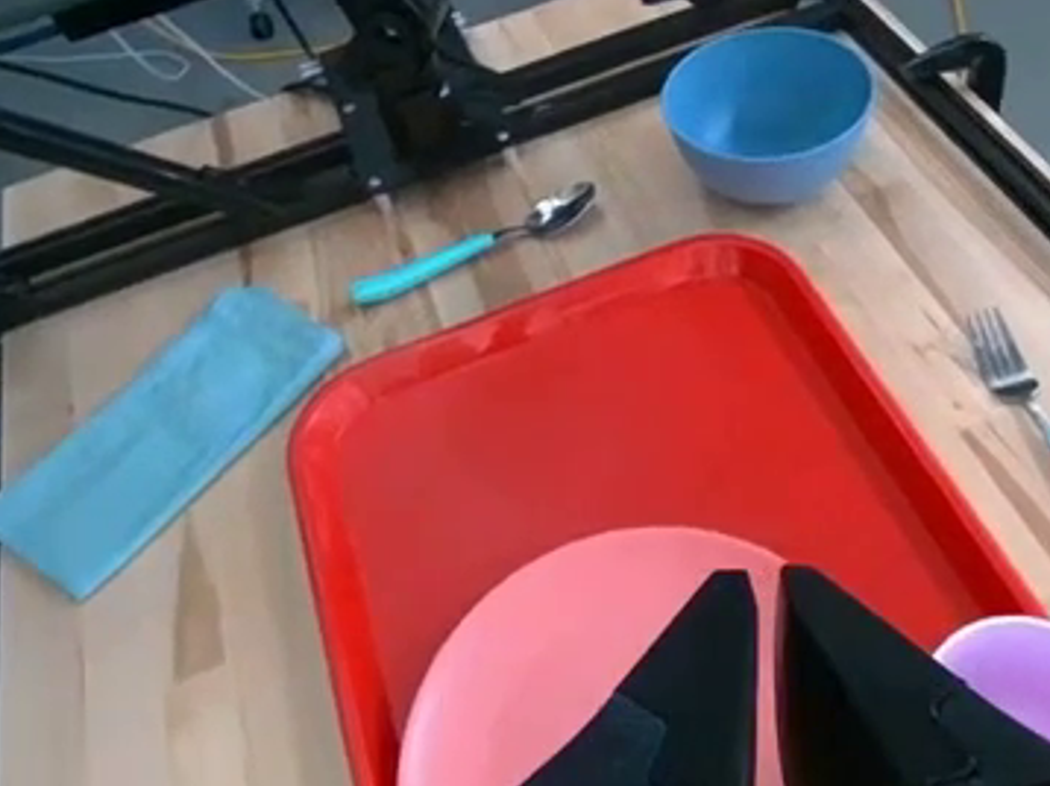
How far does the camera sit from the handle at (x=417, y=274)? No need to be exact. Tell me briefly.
692 millimeters, roughly.

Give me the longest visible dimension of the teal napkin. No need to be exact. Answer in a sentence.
It's about 234 millimeters long.

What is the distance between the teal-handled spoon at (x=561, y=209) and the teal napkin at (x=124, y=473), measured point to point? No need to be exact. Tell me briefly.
About 348 millimeters.

